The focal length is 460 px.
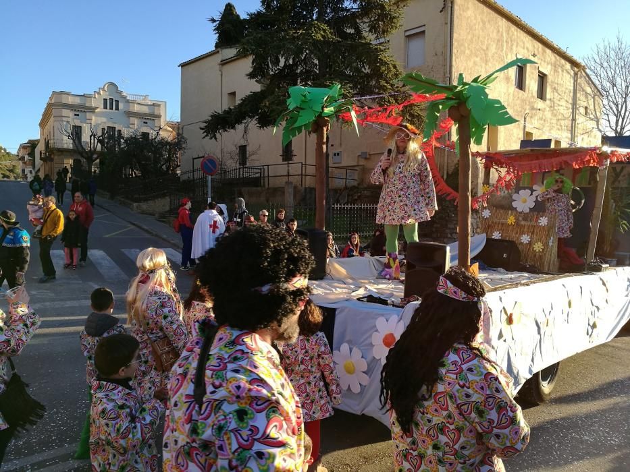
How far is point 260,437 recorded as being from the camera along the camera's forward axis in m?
1.16

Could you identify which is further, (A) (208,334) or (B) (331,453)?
(B) (331,453)

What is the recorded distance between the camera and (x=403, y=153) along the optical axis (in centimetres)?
544

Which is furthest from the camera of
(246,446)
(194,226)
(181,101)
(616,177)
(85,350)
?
(181,101)

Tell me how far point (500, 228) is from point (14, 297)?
6.46 metres

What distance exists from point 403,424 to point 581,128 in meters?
26.9

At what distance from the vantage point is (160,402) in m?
2.38

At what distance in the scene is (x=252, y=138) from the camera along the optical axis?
80.0 feet

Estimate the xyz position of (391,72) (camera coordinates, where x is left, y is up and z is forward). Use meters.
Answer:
(-2.25, 4.79, 13.49)

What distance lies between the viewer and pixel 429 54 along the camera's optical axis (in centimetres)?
1691

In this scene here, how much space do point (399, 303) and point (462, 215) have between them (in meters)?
1.16

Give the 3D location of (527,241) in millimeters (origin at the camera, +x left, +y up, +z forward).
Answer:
(-3089, -74, 6715)

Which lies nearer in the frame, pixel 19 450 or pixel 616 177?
pixel 19 450

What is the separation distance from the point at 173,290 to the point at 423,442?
2.11 metres

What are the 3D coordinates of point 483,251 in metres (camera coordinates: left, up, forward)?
(-2.51, -0.24, 6.86)

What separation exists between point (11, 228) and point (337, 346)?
19.8 feet

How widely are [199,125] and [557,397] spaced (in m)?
25.9

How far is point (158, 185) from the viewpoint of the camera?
22375 mm

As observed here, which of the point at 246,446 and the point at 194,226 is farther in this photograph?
the point at 194,226

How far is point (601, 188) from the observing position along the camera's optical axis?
6043 millimetres

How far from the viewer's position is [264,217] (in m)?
9.88

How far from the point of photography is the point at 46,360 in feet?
16.9

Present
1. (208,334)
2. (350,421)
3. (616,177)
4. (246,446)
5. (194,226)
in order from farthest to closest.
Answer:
(194,226) > (616,177) > (350,421) > (208,334) > (246,446)
